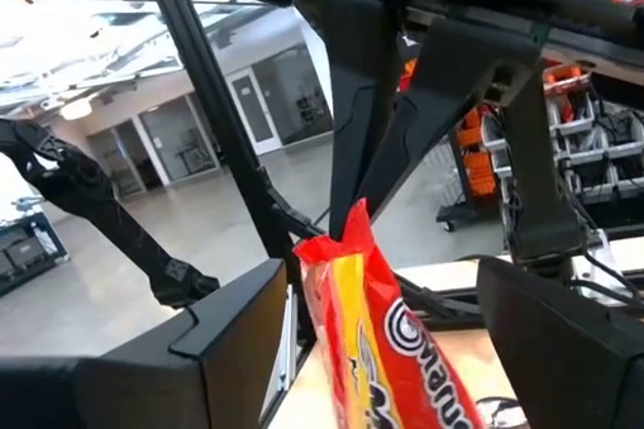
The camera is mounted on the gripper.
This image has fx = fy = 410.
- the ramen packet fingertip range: 2.9 cm.
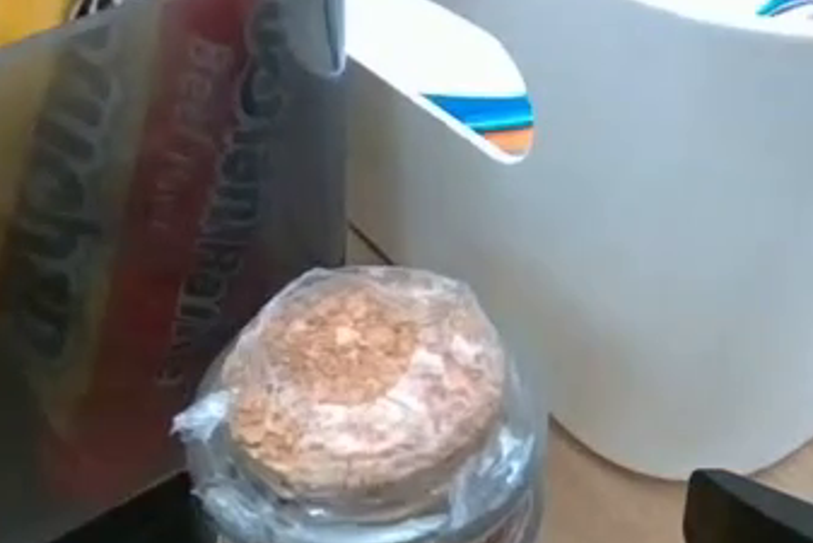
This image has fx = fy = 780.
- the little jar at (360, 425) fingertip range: 3.9 cm.
